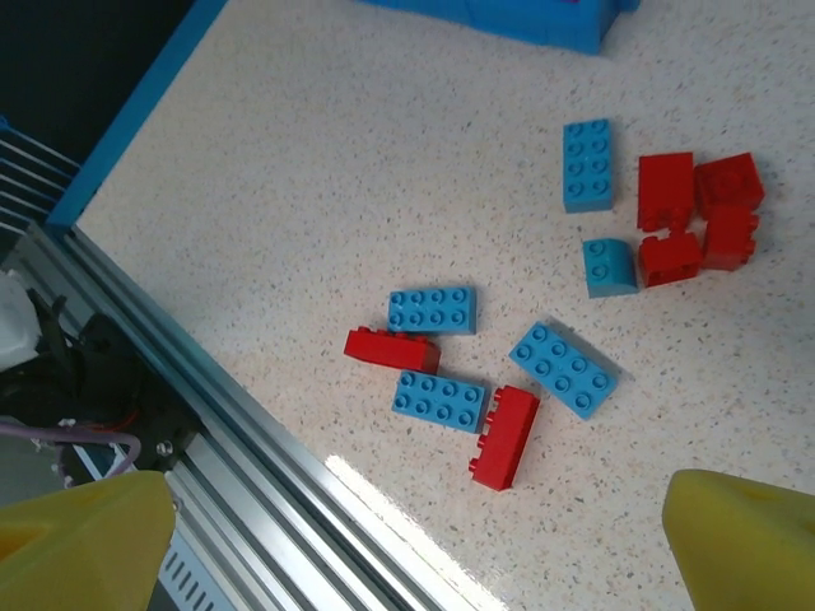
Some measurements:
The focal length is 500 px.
How much more forward travel do the fingers need to be level with the red lego near [511, 420] in mm? Roughly is fine.
Answer: 181 millimetres
whats the distance to the blue brick near [562, 368] from the gripper fingers
Use mm. Roughly is fine.
Answer: 245 millimetres
Lateral shift needed to align the end effector with the red lego near [511, 420] in mm? Roughly is fine.
Answer: right by 61 millimetres
